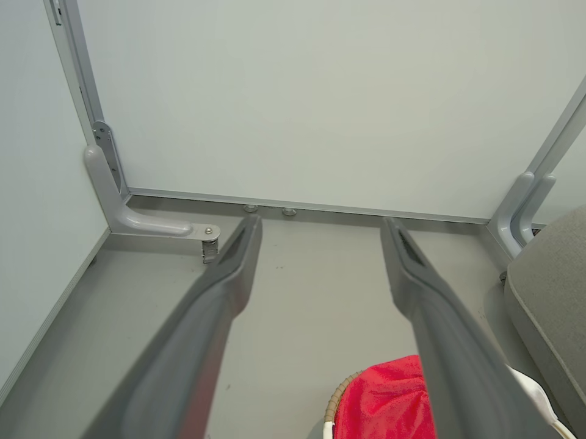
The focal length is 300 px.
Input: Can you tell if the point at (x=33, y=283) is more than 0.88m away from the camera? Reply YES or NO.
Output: NO.
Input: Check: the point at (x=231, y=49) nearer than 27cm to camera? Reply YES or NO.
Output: NO.
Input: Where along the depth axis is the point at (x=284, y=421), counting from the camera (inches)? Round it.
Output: The point at (x=284, y=421) sits about 17in away.
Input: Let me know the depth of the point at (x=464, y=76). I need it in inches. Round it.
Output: The point at (x=464, y=76) sits about 21in away.
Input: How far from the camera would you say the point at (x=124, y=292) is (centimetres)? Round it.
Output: 51cm, roughly.
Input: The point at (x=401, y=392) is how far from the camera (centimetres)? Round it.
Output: 33cm or so.
